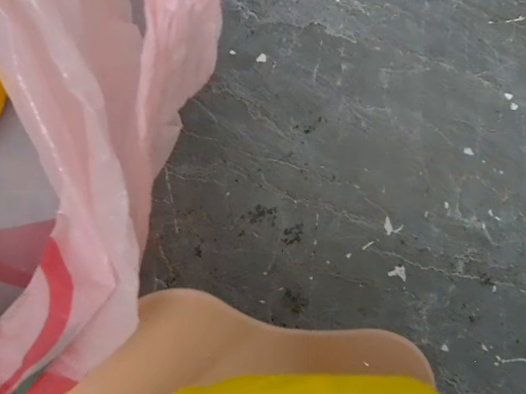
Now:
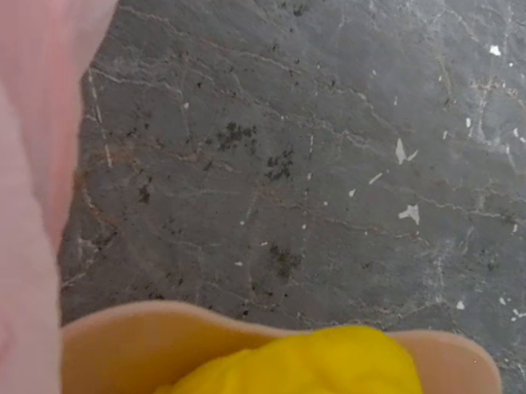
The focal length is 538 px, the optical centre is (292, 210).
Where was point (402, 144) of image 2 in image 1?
[390, 221]
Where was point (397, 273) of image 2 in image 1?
[387, 317]
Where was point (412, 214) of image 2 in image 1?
[399, 273]
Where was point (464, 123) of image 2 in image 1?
[443, 205]
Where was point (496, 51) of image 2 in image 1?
[469, 152]
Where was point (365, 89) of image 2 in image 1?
[359, 181]
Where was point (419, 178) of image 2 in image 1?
[405, 246]
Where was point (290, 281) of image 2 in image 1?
[300, 316]
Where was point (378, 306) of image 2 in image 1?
hidden
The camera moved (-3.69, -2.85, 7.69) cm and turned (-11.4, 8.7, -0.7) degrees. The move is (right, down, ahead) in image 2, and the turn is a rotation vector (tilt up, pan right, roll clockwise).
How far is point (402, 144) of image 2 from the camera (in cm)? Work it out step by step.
Match in image 1: (390, 221)
Lens distortion: small
With the camera's turn undone = (390, 221) rotated by (11.4, -8.7, 0.7) degrees = (308, 114)
Disparity in x = 308 - 402 = -94 px
Pixels from centre = 308 - 292 = 16 px
Depth = (focal length × move right - pixels from centre × move ahead) / disparity = (538 × (-3.69) - 16 × 7.69) / (-94) = (-1985.22 - 123.04) / (-94) = -2108.26 / (-94) = 22.4 cm
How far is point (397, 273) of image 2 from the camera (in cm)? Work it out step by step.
Match in image 1: (387, 317)
Lens distortion: small, but non-square pixels can throw off triangulation
Depth by eye ≈ 22.1 cm
